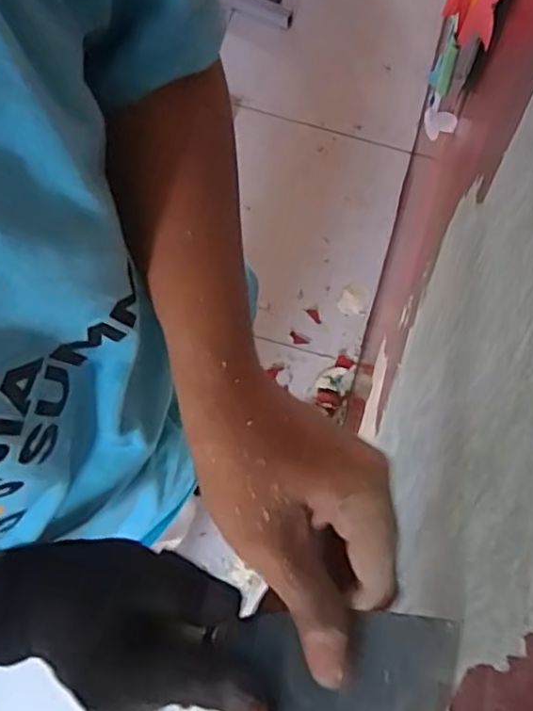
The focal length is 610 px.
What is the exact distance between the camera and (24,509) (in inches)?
12.23

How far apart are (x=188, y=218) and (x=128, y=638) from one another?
0.19 metres

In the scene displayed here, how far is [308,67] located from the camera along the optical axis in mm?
1701

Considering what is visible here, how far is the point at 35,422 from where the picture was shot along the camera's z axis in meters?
0.27

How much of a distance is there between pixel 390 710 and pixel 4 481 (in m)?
0.18

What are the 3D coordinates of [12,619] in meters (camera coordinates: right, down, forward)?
(-0.118, 0.123, 0.332)

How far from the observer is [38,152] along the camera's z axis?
0.631ft

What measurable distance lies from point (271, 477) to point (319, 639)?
6.4 cm

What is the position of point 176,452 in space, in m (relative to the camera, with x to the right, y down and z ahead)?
(-0.060, 0.065, 0.473)

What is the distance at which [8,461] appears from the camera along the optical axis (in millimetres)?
267

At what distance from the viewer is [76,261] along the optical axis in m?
0.23

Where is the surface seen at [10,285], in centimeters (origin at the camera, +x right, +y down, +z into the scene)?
(-8.2, -2.6, 21.2)

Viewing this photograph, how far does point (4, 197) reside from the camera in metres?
0.19

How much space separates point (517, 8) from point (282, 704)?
21.24 inches

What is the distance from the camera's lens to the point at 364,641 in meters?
0.25

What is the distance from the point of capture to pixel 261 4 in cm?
162.0

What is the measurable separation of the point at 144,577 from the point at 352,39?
1833 millimetres

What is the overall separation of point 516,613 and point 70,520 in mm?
258
